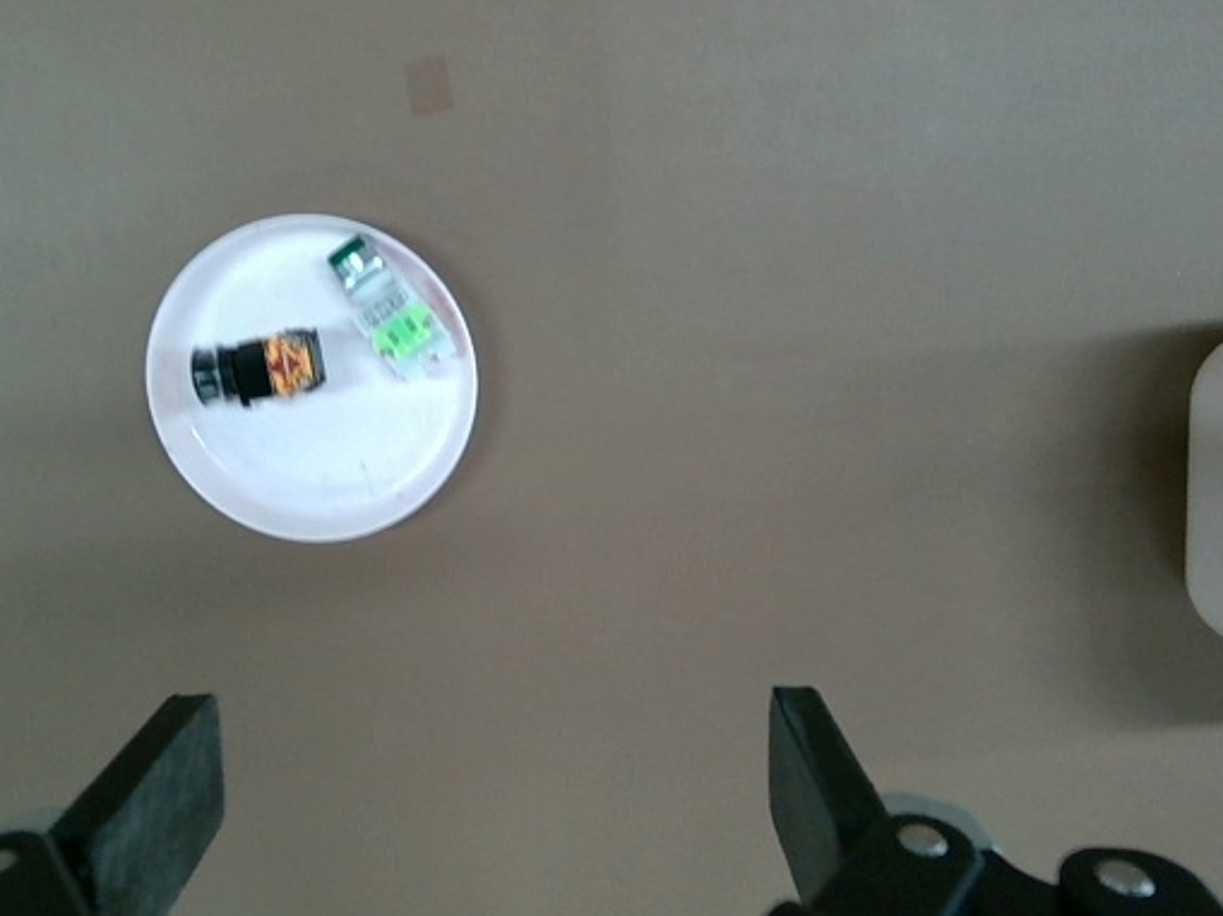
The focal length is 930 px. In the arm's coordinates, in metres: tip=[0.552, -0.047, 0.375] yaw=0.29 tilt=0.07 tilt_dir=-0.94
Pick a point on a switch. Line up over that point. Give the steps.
Switch: at (260, 371)
Spot straight below the gripper: (528, 367)
Offset right in the picture ~ -0.148 m
Offset up in the picture ~ 0.005 m
Picture right, in the arm's axes = (cos(yaw), sin(yaw)) = (cos(0.29), sin(0.29)) = (0.958, 0.286)
Picture up, in the arm's axes = (-sin(yaw), cos(yaw)) = (-0.286, 0.958)
Move = offset right * picture right + offset up * picture up = -0.148 * (0.958, 0.286) + 0.005 * (-0.286, 0.958) = (-0.143, -0.038) m
Target = tip + move = (0.552, -0.047) + (-0.143, -0.038) = (0.409, -0.085) m
Length of the move = sqrt((-0.143)**2 + (-0.038)**2) = 0.148 m
Already lined up (within 0.02 m)? 0.148 >= 0.02, so no
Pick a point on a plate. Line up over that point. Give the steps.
Plate: at (318, 482)
Spot straight below the gripper: (528, 367)
Offset right in the picture ~ -0.126 m
Offset up in the picture ~ -0.066 m
Picture right, in the arm's axes = (cos(yaw), sin(yaw)) = (cos(0.29), sin(0.29)) = (0.958, 0.286)
Picture up, in the arm's axes = (-sin(yaw), cos(yaw)) = (-0.286, 0.958)
Move = offset right * picture right + offset up * picture up = -0.126 * (0.958, 0.286) + (-0.066) * (-0.286, 0.958) = (-0.102, -0.099) m
Target = tip + move = (0.552, -0.047) + (-0.102, -0.099) = (0.450, -0.146) m
Length of the move = sqrt((-0.102)**2 + (-0.099)**2) = 0.142 m
Already lined up (within 0.02 m)? 0.142 >= 0.02, so no
